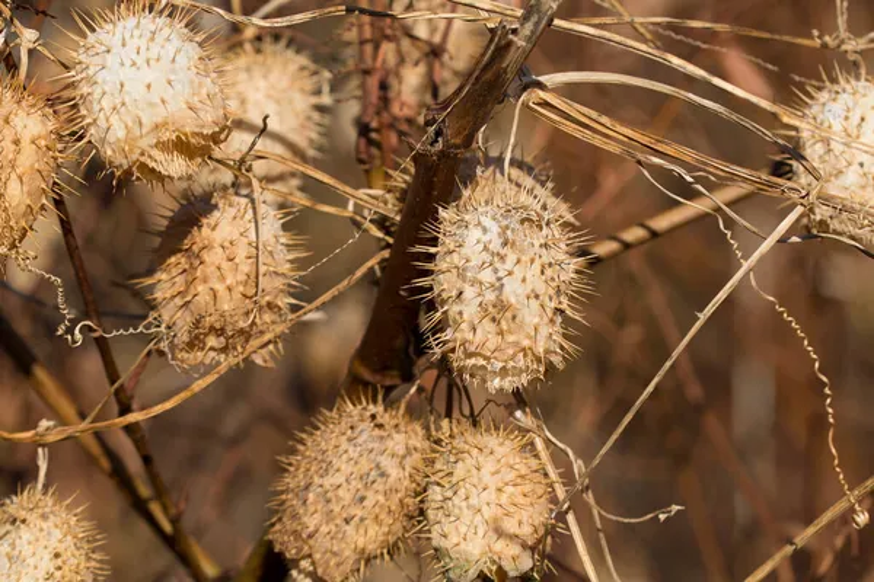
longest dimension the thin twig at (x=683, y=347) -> about 8.0 centimetres
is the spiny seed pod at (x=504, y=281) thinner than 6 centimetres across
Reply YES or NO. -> YES
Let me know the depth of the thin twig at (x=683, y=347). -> about 29.7 centimetres
